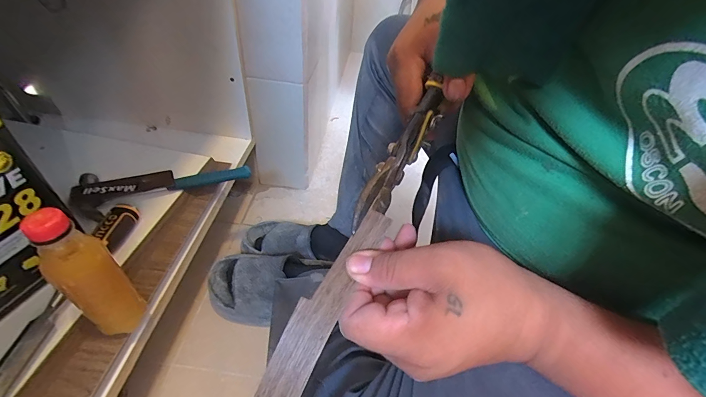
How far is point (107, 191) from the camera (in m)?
0.519
